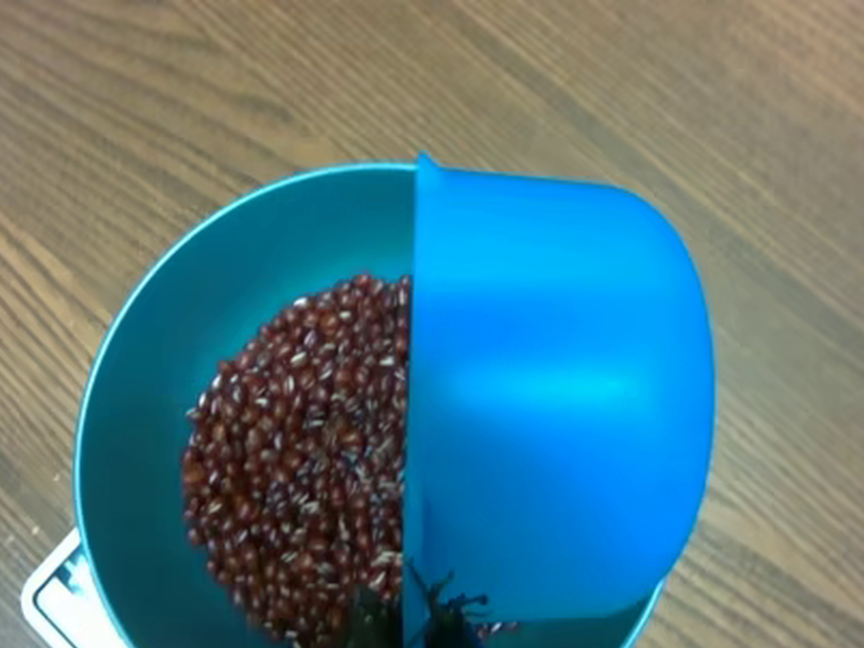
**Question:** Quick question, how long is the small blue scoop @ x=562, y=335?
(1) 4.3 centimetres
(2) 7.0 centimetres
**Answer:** (2) 7.0 centimetres

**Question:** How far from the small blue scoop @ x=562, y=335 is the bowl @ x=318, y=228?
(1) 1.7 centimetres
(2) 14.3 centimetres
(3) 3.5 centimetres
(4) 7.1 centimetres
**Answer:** (2) 14.3 centimetres

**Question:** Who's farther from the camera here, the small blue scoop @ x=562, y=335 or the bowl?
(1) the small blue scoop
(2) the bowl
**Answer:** (2) the bowl

